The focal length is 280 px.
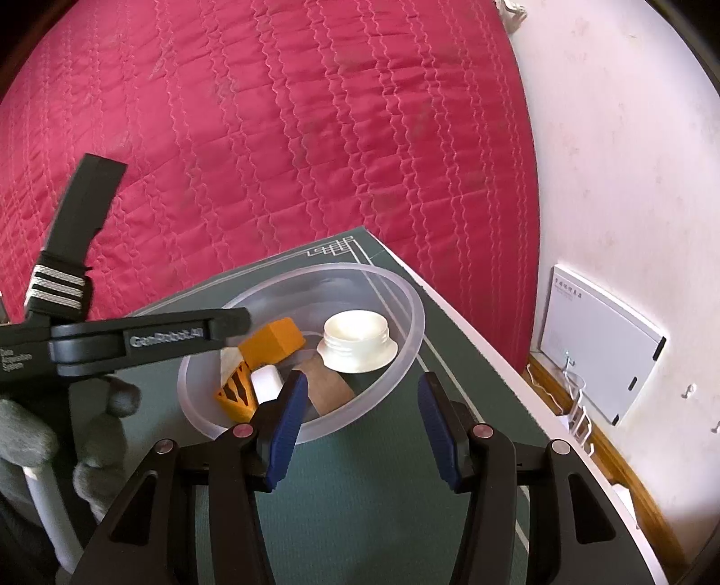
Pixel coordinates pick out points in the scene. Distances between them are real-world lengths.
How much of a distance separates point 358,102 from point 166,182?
0.393 meters

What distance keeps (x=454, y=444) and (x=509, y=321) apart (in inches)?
31.60

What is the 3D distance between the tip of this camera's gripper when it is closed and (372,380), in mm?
76

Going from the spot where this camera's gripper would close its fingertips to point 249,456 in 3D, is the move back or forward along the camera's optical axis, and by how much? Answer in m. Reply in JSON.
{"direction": "back", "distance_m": 0.062}

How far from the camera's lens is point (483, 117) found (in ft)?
1.530

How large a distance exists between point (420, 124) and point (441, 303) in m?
0.404

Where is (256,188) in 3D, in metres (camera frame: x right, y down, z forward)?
(-0.192, -0.213, 0.453)

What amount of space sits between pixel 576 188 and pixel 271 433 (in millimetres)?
751

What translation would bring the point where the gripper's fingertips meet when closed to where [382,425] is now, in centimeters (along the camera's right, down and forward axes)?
(1.3, 4.4, 4.4)

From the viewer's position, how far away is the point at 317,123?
421mm

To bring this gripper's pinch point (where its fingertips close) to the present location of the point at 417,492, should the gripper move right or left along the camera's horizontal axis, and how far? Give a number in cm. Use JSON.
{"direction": "right", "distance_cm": 3.1}

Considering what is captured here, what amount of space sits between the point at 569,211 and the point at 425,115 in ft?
1.414

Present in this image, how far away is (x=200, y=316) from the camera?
11.1 cm

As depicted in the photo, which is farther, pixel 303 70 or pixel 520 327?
pixel 520 327

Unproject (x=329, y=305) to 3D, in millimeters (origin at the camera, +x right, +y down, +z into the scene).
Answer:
(-35, 1, 304)

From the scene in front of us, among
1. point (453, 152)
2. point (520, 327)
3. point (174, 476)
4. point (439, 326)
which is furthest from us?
point (520, 327)

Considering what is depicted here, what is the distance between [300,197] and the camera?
48.3cm

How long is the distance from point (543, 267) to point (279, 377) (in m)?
0.803

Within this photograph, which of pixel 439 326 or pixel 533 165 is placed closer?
pixel 439 326

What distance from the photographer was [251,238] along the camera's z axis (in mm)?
493

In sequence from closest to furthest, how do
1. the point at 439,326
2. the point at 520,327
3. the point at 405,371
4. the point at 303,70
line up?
the point at 405,371 < the point at 439,326 < the point at 303,70 < the point at 520,327

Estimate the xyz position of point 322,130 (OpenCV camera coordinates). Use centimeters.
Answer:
(-7.0, -31.6, 42.9)

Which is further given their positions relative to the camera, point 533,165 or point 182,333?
point 533,165

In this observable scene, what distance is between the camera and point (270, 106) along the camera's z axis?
0.384 metres

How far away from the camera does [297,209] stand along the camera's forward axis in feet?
1.610

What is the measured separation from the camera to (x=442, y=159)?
0.500 meters

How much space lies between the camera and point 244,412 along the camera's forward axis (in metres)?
0.167
